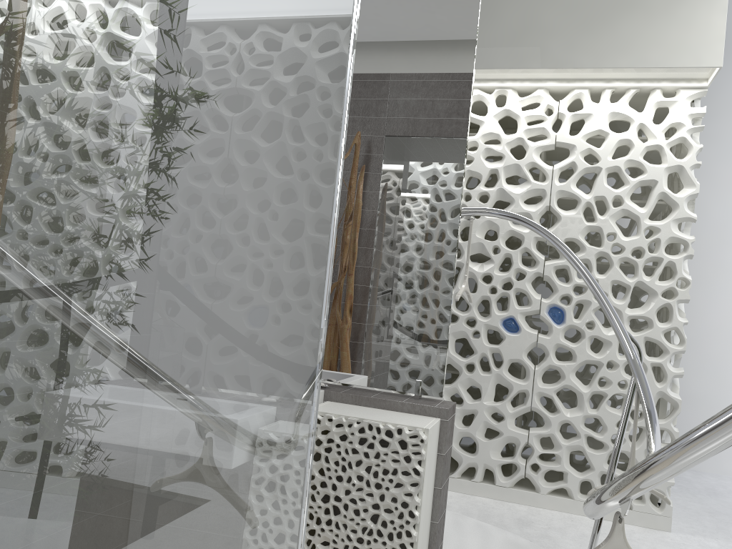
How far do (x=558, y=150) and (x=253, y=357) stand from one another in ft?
16.4

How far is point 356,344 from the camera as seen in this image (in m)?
2.76

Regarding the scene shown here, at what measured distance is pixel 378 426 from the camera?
2307 millimetres

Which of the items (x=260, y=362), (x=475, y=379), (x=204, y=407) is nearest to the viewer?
(x=204, y=407)

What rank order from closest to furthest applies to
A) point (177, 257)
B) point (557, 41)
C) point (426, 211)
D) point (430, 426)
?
point (177, 257) → point (430, 426) → point (426, 211) → point (557, 41)

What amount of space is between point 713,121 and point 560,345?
352cm

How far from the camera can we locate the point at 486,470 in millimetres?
5137

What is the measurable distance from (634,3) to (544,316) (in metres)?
2.23

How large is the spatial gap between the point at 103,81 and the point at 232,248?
0.88 ft

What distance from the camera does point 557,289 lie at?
4.70 meters

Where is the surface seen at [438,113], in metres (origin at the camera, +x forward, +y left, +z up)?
(2.71, -0.31, 0.69)

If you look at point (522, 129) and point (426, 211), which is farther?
point (522, 129)

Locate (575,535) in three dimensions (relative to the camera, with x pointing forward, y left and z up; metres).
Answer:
(4.12, -1.36, -1.69)

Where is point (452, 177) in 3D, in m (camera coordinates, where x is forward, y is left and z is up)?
(2.68, -0.37, 0.41)

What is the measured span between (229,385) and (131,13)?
0.43 metres

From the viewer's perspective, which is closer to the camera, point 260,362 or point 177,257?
point 177,257

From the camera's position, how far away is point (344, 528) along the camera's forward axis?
2329 millimetres

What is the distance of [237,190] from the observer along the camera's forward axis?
745 millimetres

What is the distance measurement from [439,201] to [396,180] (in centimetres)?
21

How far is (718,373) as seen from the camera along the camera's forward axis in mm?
6365

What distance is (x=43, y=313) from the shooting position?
1.57ft

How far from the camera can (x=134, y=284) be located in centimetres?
58

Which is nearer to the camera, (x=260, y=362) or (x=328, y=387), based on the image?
(x=260, y=362)
